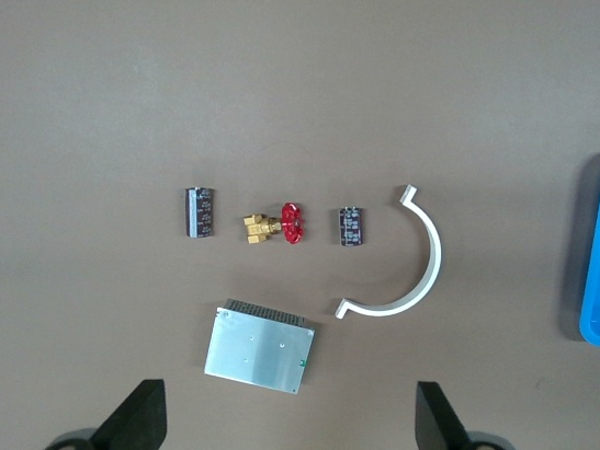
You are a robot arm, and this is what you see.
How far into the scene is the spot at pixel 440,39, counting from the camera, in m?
Approx. 0.525 meters
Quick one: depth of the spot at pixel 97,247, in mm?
Approx. 583 millimeters
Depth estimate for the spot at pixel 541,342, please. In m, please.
Approx. 0.585 meters
